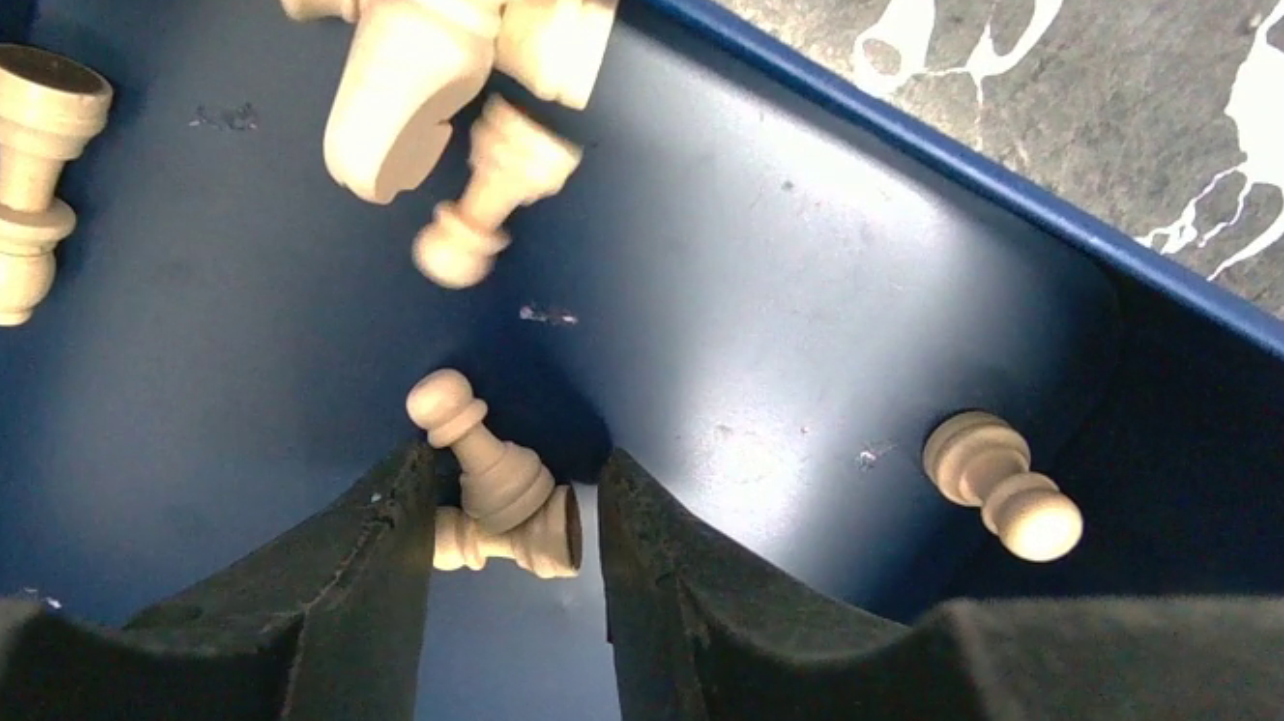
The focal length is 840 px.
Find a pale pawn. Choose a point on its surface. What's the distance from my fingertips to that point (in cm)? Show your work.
Where the fingertips would meet: at (513, 461), depth ≈ 14.9 cm
Pale pawn: at (977, 451), depth ≈ 13.8 cm
Forward = object depth - fingertip depth = 13.8 - 14.9 = -1.1 cm
Right of the fingertips ≈ 7.7 cm
Down from the fingertips ≈ -0.3 cm
Straight-line distance = √(forward² + right² + down²) = √((-1.1)² + 7.7² + (-0.3)²) = 7.8 cm
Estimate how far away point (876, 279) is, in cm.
13.6
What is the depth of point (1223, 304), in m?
0.078
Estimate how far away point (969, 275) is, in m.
0.136
